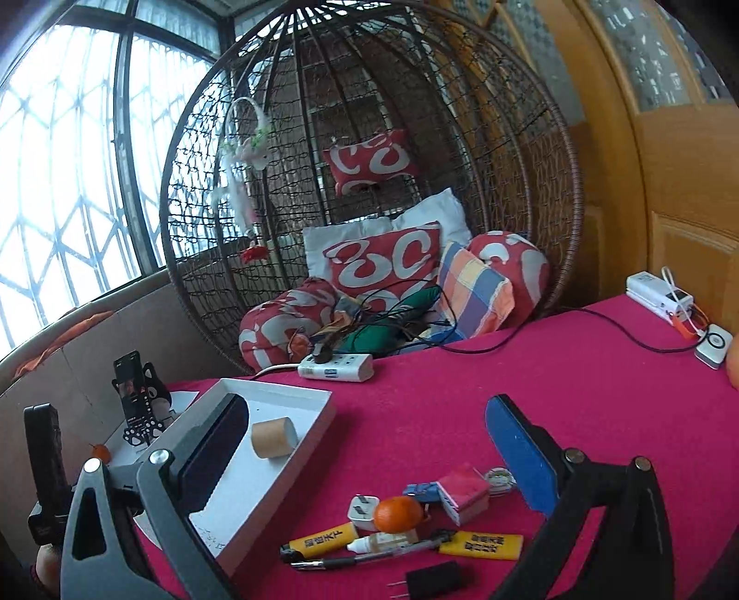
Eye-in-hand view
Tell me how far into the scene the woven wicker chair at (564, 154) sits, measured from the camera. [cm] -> It's 40.5 cm away.
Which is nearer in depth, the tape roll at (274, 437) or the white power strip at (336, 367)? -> Going with the tape roll.
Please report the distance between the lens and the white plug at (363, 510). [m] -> I'd estimate 0.209 m.
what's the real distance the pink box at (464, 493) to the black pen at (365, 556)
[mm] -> Approximately 102 mm.
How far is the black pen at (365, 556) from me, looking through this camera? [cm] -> Approximately 17.4 cm.
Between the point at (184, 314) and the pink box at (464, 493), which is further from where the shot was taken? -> Farther: the point at (184, 314)
